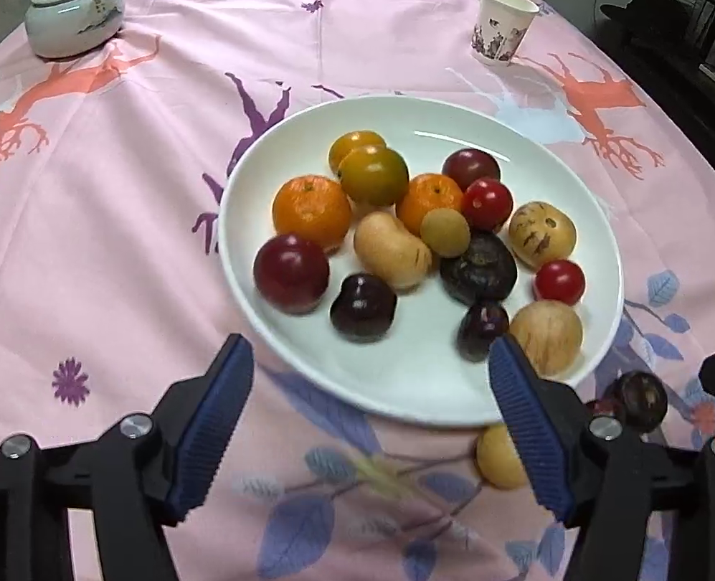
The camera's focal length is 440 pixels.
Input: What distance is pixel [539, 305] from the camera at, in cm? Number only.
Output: 22.2
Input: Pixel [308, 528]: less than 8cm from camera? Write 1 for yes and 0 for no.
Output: 0
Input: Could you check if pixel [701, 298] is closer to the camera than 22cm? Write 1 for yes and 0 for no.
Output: 0
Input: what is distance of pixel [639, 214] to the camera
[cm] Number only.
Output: 32.7
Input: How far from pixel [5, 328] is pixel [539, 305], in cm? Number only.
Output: 31.6
